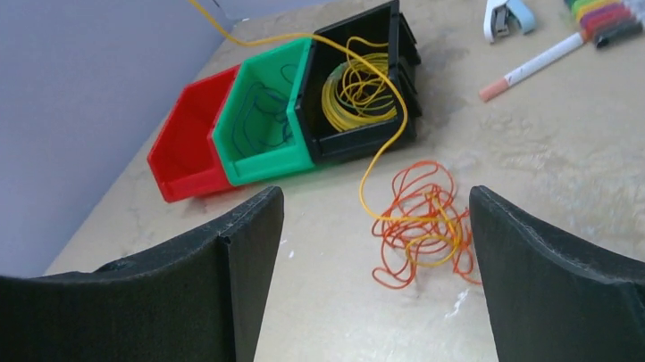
Q: With the stapler at [507, 9] held fixed, is a leftward move what the gripper needs to line up with it?
A: no
Q: Which way along the image's horizontal axis does the stapler at [507, 9] need to go to meet the black bin at [379, 25]? Reply with left or right.
A: left
Q: Would moving the gripper ahead by 260 mm carry its fingertips past the black bin at [379, 25]?
A: no
Q: Would the fingertips end up short of the stapler at [507, 9] if the gripper moved forward exactly 200 mm?
A: yes
